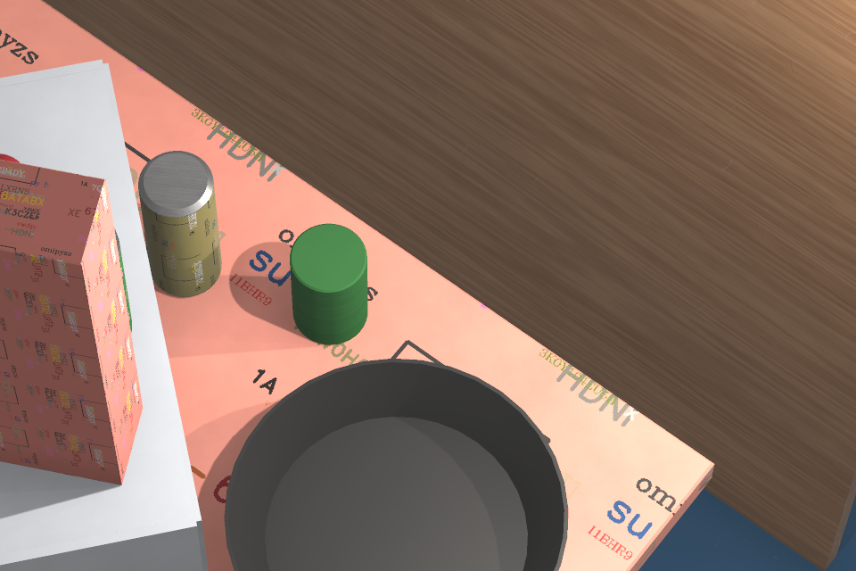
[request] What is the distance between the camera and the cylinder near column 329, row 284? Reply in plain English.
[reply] Approximately 2.37 metres.
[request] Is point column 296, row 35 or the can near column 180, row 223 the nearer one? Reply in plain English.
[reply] The closer one is the can near column 180, row 223.
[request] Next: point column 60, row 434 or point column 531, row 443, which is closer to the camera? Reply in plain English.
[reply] Point column 60, row 434 is closer.
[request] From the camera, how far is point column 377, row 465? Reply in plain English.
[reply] 2.40 metres from the camera.
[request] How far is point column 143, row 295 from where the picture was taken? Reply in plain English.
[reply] About 2.13 metres from the camera.
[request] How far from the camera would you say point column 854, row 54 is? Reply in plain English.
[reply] 2.42 metres from the camera.
